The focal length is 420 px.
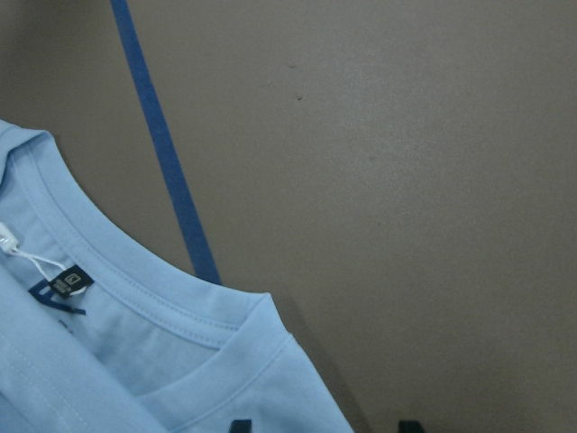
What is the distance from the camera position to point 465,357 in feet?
0.514

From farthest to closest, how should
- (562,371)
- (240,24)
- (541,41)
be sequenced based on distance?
(240,24) > (541,41) > (562,371)

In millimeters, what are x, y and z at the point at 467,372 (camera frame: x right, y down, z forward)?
(66, 58, 155)

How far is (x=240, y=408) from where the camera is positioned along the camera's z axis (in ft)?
0.538

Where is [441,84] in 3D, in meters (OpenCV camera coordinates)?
(0.073, -0.063, 0.202)

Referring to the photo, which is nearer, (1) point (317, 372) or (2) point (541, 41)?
(1) point (317, 372)

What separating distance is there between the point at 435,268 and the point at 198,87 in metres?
0.154

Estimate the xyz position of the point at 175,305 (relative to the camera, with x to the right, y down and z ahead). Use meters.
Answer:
(-0.050, 0.040, 0.184)

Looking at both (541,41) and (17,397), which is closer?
(17,397)

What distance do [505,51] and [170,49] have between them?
18.0 centimetres

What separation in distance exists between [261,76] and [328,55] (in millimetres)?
37

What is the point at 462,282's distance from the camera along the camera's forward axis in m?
0.167

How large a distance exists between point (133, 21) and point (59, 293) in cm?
16.9

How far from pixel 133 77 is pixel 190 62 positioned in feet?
0.114

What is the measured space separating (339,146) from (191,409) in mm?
132

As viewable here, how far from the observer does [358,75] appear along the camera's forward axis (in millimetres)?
212

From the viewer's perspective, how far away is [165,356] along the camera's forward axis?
177 millimetres

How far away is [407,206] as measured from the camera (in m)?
0.183

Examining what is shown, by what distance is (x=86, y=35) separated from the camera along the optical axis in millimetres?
260

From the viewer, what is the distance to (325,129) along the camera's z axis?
0.204 m

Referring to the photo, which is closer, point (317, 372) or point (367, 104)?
point (317, 372)

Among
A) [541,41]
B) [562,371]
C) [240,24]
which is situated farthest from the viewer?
[240,24]

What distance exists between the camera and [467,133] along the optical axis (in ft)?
0.625
